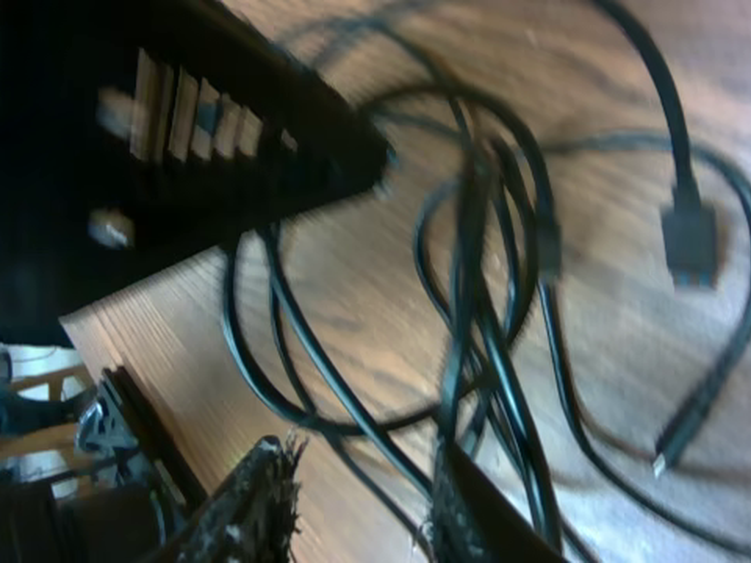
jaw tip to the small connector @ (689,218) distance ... 141 millimetres
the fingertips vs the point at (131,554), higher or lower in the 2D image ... higher
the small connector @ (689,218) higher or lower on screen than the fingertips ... higher
